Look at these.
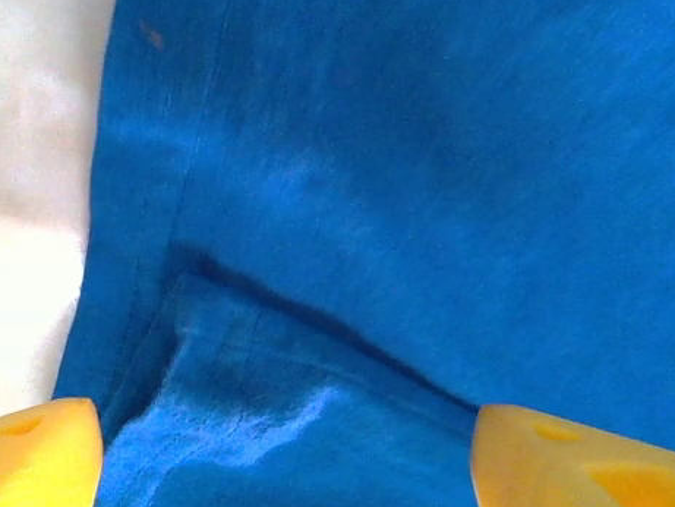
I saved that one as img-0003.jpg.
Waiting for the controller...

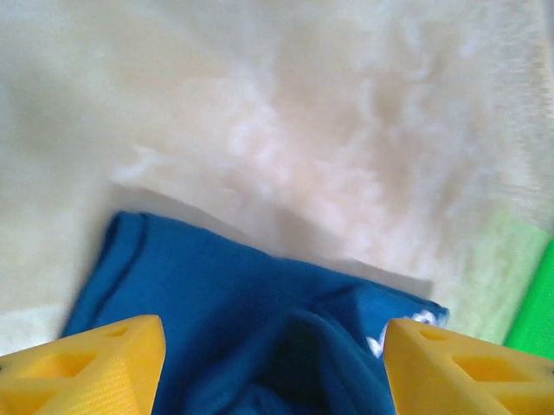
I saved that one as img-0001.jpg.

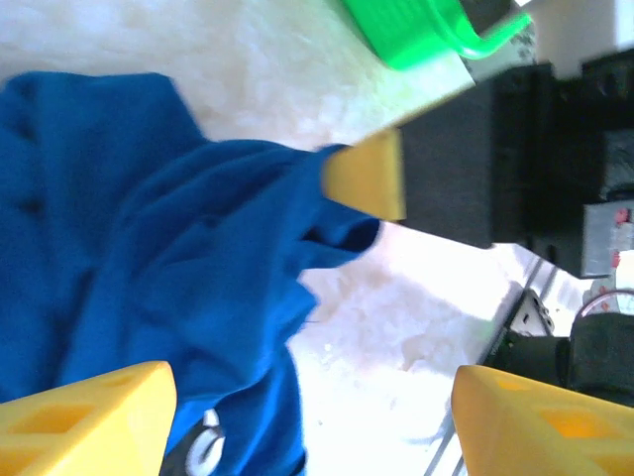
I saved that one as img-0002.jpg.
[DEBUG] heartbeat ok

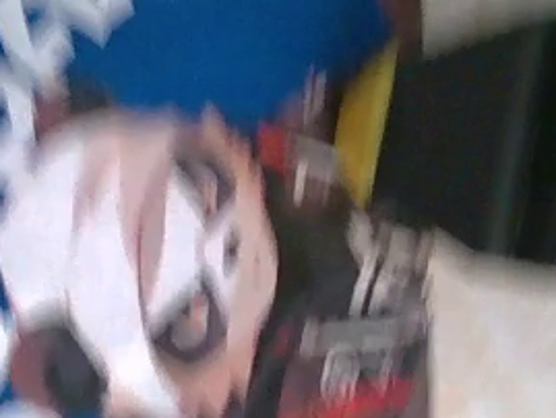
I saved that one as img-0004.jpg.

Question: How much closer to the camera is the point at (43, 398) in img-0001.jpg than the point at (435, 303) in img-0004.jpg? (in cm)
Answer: 22.1 cm.

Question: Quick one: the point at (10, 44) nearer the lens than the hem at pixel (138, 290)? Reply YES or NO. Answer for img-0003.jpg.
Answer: YES.

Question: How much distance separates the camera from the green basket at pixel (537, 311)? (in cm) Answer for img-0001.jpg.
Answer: About 58.2 cm.

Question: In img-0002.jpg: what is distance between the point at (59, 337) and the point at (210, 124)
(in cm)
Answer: About 19.0 cm.

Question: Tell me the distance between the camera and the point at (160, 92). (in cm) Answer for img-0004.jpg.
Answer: About 21.1 cm.

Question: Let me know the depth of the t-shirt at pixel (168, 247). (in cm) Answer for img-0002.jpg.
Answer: About 19.6 cm.

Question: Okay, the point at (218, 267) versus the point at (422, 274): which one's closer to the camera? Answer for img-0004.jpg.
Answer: The point at (218, 267).

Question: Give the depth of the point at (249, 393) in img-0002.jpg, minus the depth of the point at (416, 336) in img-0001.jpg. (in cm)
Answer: 19.3 cm.

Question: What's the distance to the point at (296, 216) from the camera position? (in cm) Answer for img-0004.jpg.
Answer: About 22.6 cm.

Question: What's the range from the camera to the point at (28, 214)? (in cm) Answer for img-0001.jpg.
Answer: About 11.1 cm.

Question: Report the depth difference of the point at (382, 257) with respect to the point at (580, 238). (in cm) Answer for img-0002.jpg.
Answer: About 26.3 cm.

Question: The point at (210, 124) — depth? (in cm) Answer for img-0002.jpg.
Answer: About 31.4 cm.

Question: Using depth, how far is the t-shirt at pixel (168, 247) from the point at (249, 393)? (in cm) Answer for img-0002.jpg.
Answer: About 13.0 cm.

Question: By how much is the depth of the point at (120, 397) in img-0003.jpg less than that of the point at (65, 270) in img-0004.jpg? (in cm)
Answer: 6.8 cm.

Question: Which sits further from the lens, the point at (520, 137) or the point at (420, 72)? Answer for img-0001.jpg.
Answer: The point at (520, 137).

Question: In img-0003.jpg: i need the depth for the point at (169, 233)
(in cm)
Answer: About 11.4 cm.

